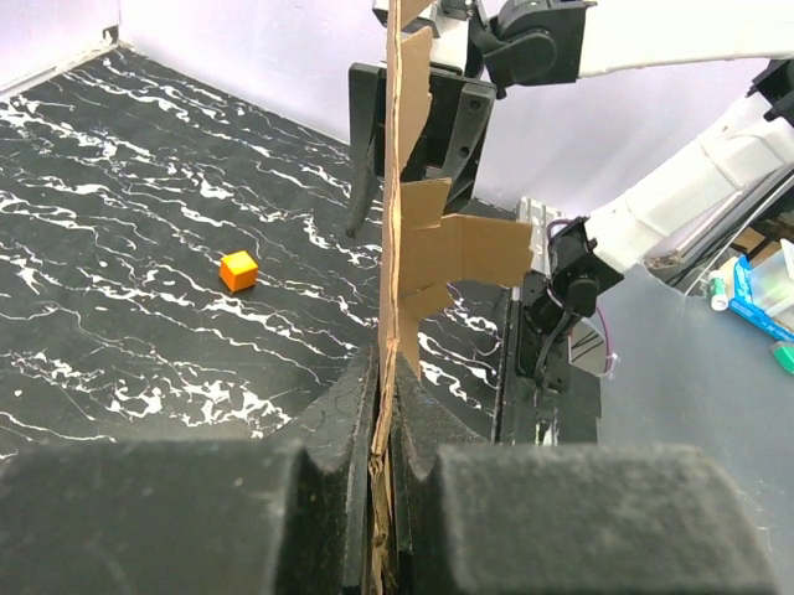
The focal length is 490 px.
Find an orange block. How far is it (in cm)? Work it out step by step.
Pixel: (238, 267)
Opposite edges: (221, 276), (256, 265)
Span in pixels = sqrt((256 - 221)^2 + (276 - 265)^2) = 37 px
Real span ≈ 3.9 cm
Depth = focal length * real span / span in pixels = 490 * 3.9 / 37 = 51.6 cm
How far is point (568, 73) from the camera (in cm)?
38.8
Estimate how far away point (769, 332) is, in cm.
80.6
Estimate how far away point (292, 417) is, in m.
0.45
